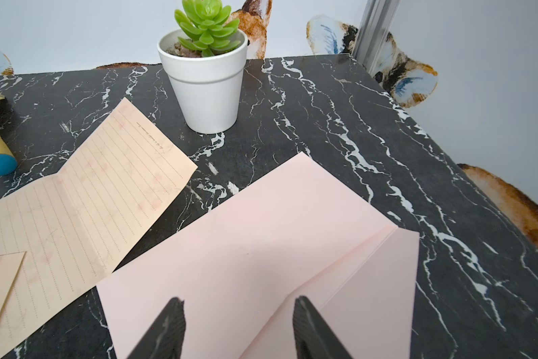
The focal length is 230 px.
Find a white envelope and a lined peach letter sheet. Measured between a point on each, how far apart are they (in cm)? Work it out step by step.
White envelope: at (294, 238), depth ≈ 18.5 cm
Lined peach letter sheet: at (80, 215), depth ≈ 20.3 cm
Difference across the image ≈ 18.7 cm
Depth difference = 20.3 − 18.5 = 1.8 cm
Total distance = √(difference across the image² + depth difference²) = √(18.7² + 1.8²) = 18.8 cm
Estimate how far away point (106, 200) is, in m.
0.201
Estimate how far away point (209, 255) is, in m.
0.178
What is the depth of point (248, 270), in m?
0.169
